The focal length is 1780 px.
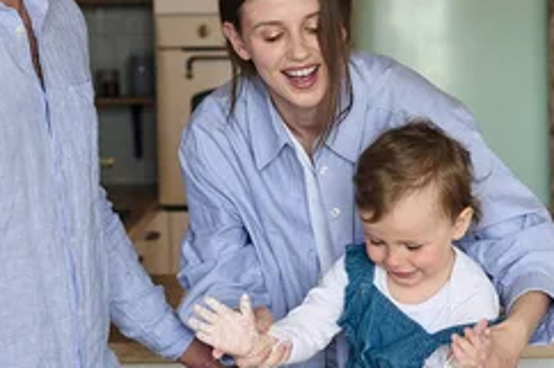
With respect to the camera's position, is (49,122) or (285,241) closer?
(49,122)

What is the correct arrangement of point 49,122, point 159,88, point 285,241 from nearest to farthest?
point 49,122
point 285,241
point 159,88

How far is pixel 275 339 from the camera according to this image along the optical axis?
2564mm

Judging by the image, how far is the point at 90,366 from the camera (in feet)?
7.78

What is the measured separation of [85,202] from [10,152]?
18cm

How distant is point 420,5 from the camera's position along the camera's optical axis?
6.32 meters

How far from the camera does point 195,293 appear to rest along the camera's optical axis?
274 centimetres

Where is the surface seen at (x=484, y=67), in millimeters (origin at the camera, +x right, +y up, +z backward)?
(740, 417, -6346)

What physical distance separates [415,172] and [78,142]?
48 cm

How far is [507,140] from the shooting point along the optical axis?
20.9 feet

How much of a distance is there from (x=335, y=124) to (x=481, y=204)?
0.26 m

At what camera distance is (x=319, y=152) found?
108 inches

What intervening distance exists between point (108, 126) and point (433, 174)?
434 cm

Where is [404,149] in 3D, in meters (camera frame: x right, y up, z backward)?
(0.18, 0.05, -2.53)

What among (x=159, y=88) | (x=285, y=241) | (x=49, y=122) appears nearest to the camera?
(x=49, y=122)

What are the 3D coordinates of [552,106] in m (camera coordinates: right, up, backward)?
(0.98, 0.28, -6.28)

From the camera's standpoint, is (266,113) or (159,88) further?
(159,88)

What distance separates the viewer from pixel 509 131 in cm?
636

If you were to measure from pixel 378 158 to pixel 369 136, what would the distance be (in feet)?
0.72

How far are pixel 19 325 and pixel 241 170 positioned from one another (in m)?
0.63

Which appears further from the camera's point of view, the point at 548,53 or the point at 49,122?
the point at 548,53

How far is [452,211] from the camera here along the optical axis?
2.55 metres

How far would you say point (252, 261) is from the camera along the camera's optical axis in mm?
2817
